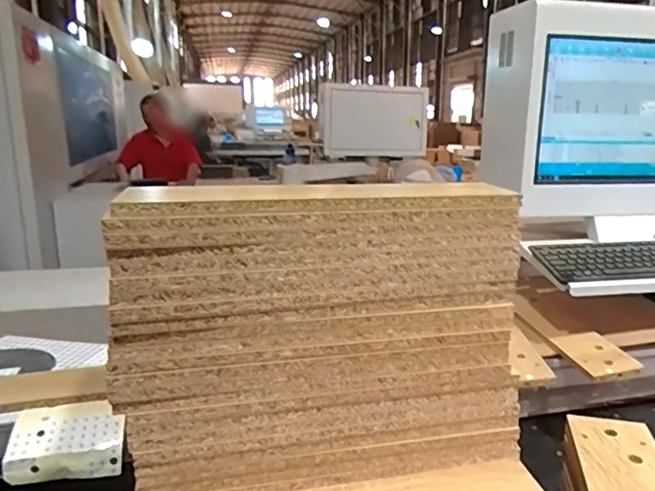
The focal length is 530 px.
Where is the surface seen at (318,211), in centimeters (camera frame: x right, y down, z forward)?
(-0.7, -3.0, 46.8)

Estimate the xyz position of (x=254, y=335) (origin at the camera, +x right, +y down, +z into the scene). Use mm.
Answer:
(-63, 80, 479)

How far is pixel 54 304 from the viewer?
1.12 metres

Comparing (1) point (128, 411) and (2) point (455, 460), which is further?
(2) point (455, 460)

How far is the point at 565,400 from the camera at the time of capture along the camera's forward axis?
2.863 ft

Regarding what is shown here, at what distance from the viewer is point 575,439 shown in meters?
0.58

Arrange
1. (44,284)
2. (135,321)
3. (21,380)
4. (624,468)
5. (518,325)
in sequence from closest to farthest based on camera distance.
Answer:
(135,321), (624,468), (21,380), (518,325), (44,284)

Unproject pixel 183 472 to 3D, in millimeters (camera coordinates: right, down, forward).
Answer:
(-128, 204, 495)

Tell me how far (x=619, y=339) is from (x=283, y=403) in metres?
0.67

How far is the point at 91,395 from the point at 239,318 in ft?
1.31

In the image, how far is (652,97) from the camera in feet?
3.11

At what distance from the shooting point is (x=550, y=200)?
0.99 meters

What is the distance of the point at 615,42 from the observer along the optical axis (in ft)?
3.00

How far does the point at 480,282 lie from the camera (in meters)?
0.51

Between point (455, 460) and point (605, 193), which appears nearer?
point (455, 460)

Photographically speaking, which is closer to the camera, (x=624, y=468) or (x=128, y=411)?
(x=128, y=411)

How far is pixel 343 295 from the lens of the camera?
487 millimetres

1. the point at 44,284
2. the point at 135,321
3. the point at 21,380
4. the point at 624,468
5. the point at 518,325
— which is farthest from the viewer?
the point at 44,284

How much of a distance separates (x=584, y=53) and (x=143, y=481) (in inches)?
36.96

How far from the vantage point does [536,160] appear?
96.3cm

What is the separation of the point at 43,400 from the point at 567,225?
36.49 inches

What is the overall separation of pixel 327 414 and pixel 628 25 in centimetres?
89.1

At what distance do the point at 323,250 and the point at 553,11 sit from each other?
2.300 feet
